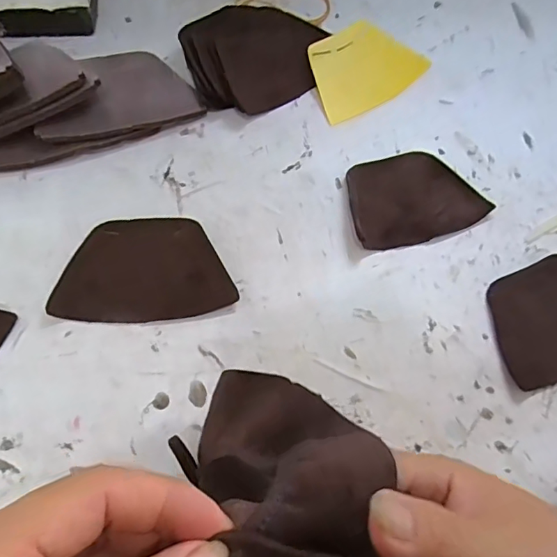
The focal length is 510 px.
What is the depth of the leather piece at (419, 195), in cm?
36.2
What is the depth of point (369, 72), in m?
0.420
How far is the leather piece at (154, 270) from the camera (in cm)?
32.6
